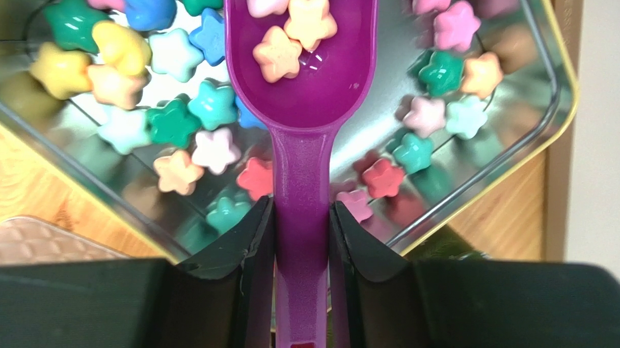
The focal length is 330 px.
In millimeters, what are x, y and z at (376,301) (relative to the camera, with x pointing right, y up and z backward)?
(10, -19, -50)

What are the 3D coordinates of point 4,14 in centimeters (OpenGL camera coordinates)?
(-12.2, 6.4, -12.7)

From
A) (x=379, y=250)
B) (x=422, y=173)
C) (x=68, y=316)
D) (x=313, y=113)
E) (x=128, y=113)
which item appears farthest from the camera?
(x=422, y=173)

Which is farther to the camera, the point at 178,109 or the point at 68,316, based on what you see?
the point at 178,109

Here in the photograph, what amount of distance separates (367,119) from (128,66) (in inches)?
4.71

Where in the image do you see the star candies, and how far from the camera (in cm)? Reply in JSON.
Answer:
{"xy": [169, 121], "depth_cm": 15.2}

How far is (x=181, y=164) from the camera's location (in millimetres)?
160

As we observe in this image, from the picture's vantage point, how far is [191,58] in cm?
14.4

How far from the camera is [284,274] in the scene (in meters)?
0.117

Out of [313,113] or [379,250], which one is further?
[313,113]

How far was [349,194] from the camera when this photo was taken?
192 mm

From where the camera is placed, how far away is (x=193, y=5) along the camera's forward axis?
0.136 meters

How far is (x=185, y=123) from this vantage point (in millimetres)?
154

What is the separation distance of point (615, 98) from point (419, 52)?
120mm

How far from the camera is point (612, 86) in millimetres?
186

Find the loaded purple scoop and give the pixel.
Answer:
(326, 81)

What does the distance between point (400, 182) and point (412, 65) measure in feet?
0.214

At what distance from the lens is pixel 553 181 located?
0.225 meters

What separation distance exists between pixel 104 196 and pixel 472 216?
0.227m
